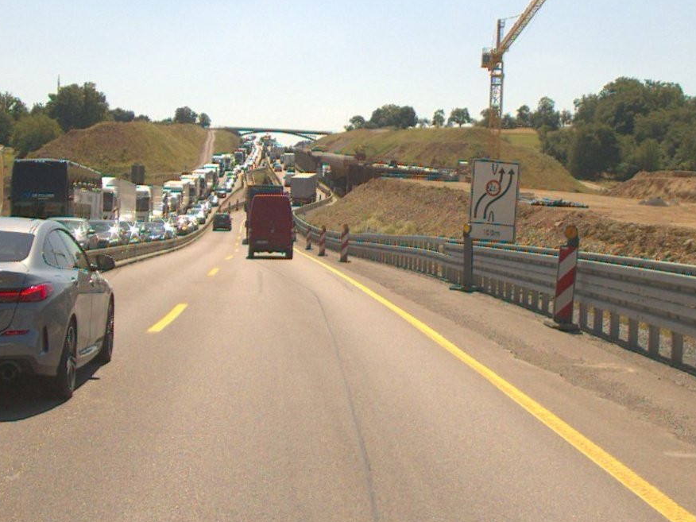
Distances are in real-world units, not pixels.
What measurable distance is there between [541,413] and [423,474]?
2722mm

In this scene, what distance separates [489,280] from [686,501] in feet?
75.4

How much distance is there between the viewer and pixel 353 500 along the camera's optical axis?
22.6ft

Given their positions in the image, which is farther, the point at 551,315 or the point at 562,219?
the point at 562,219

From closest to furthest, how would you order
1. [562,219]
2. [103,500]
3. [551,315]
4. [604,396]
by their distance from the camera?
[103,500], [604,396], [551,315], [562,219]

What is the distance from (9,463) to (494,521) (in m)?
3.01

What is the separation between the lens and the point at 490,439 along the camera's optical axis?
29.4 feet

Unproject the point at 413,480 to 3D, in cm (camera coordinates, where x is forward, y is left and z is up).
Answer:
(748, -38, -121)

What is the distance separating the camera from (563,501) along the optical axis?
7.19m

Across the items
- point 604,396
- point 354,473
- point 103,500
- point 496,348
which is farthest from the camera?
point 496,348

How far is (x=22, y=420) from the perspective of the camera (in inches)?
367

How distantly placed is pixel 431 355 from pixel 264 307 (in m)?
7.27

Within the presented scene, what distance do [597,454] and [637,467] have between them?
41cm

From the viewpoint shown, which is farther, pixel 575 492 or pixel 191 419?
pixel 191 419

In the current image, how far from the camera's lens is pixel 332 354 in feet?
46.2

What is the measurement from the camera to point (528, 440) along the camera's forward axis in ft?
29.8

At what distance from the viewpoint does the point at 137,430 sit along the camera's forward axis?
8.89 metres

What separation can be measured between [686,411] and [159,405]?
14.1 ft

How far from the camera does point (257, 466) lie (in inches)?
310

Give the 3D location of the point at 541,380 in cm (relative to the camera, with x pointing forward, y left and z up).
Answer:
(1244, -185, -109)

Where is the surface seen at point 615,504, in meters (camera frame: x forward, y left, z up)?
(7.10, -1.45, -1.26)

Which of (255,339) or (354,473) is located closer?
(354,473)

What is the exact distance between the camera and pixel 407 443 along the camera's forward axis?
8659 millimetres
